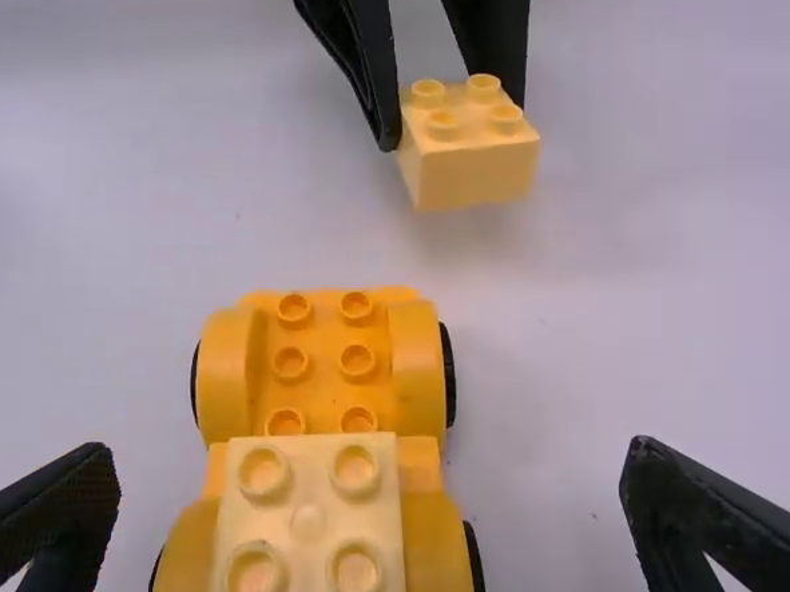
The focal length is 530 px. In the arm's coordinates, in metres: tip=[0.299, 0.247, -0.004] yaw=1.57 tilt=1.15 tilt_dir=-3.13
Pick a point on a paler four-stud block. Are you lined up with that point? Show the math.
Paler four-stud block: at (308, 520)
Spot straight below the gripper: (367, 469)
Offset right in the image ≈ -0.010 m
Offset up in the image ≈ -0.009 m
Image right, in the arm's axes = (cos(yaw), sin(yaw)) = (cos(1.57), sin(1.57)) = (0.001, 1.000)
Image up, in the arm's axes = (-sin(yaw), cos(yaw)) = (-1.000, 0.001)
Move = offset right · image right + offset up · image up = -0.010 · (0.001, 1.000) + (-0.009) · (-1.000, 0.001) = (0.009, -0.010) m
Goal = tip + move = (0.299, 0.247) + (0.009, -0.010) = (0.308, 0.237) m
Length of the move = √(0.009² + (-0.010)²) = 0.013 m
Lined up (within 0.02 m)? 0.013 < 0.02, so yes
